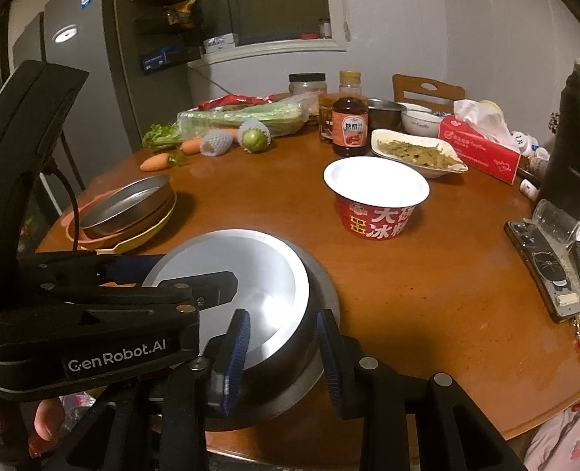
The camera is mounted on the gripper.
Comparing how far the spot at (329, 405) and the inner bowl near (249, 282) are from the camera, the farther is the inner bowl near (249, 282).
Relative to the camera, the spot at (200, 143) sits at a depth of 47.0 cm.
The depth at the spot at (369, 327) is 16.7 cm.
In camera coordinates, the spot at (147, 342) has a depth of 6.1 cm.
The straight-line distance between the spot at (220, 320) and the inner bowl near (249, 282) is 3.7 cm.
From the look of it, the spot at (220, 320) is 16.8 cm from the camera.
The spot at (272, 91) appears at a camera distance of 127.3 cm.
The camera sees the spot at (178, 334) at a depth of 7.1 cm.
